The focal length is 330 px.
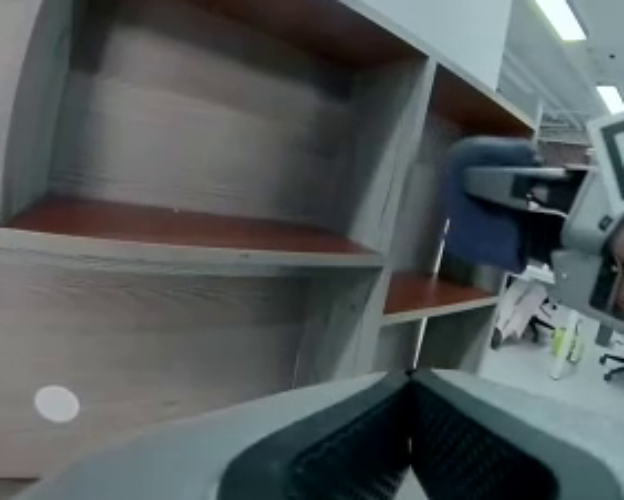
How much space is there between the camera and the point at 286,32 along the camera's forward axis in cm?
31.3

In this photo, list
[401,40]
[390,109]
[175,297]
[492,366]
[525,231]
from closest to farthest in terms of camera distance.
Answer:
[525,231] < [401,40] < [390,109] < [175,297] < [492,366]

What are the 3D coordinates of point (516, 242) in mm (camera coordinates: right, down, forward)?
(168, -3, 243)

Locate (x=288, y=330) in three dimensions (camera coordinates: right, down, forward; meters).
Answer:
(-0.033, 0.107, 0.458)

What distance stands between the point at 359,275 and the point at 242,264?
5.64 inches

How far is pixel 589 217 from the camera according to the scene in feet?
0.547

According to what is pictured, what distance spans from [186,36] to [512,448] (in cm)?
39.3

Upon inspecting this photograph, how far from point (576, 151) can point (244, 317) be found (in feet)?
17.829

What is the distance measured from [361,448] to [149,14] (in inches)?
14.98

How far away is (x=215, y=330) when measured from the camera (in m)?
0.411

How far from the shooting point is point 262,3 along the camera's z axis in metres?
0.259

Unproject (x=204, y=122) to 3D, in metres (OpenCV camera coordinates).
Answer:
(-0.115, -0.127, 0.340)

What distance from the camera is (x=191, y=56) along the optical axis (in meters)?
0.313

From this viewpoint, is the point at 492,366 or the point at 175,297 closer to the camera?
the point at 175,297

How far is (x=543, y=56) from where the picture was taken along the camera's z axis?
8.121 ft

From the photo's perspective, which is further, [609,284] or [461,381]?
[609,284]

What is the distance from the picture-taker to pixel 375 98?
351mm

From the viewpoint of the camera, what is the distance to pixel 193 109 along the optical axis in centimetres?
33.2

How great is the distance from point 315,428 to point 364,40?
324mm

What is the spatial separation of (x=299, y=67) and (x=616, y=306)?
0.399 metres

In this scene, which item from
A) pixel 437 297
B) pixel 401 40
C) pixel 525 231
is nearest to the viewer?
pixel 525 231

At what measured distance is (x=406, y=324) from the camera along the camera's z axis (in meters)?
0.585

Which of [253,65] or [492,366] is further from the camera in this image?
[492,366]
